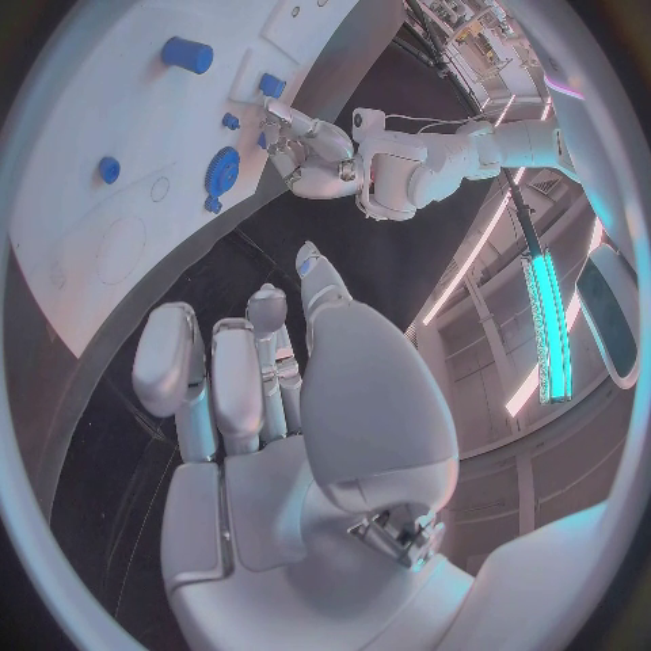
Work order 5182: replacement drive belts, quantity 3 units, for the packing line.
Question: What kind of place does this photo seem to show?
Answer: It looks like an indoor robotics lab or workshop with strip lights overhead.

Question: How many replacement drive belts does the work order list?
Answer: The work order lists 3 units.

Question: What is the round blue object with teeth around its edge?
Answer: A gear

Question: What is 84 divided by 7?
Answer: 12

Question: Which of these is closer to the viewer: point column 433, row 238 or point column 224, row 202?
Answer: point column 224, row 202

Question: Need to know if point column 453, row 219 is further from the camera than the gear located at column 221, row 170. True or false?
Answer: True

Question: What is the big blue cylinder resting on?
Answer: The blue cylinder is resting on a white table.

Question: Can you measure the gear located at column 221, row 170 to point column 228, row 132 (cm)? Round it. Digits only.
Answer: 4

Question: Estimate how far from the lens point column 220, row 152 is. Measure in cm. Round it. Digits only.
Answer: 18

